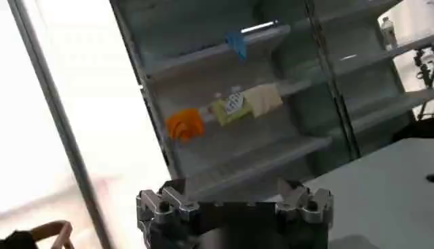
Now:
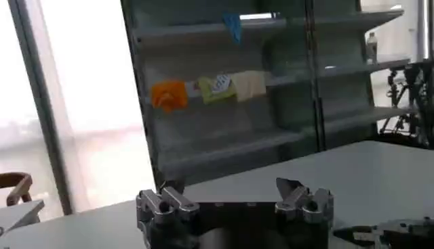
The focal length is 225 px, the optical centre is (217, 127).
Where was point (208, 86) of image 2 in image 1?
[222, 109]
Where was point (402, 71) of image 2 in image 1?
[429, 49]
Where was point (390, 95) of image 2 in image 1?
[421, 77]
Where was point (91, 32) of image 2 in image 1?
[105, 76]
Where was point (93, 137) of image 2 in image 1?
[121, 175]
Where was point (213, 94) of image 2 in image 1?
[228, 115]
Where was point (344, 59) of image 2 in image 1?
[359, 50]
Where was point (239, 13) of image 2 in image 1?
[240, 28]
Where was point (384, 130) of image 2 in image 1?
[423, 116]
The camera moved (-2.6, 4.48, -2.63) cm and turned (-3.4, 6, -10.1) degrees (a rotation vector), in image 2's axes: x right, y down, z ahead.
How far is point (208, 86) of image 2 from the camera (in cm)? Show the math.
Same point in image 1: (222, 109)
Lens distortion: small
Corrected for the turn = (222, 109) rotated by (3.4, -6, 10.1) degrees = (203, 95)
Disparity in y = 95 - 86 = 9 px, too small to triangulate
Estimated depth: about 121.7 cm
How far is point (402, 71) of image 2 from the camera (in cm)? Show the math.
Same point in image 1: (429, 49)
Lens distortion: small
Corrected for the turn = (429, 49) rotated by (3.4, -6, 10.1) degrees = (402, 75)
Disparity in y = 75 - 71 = 4 px, too small to triangulate
Estimated depth: about 188.5 cm
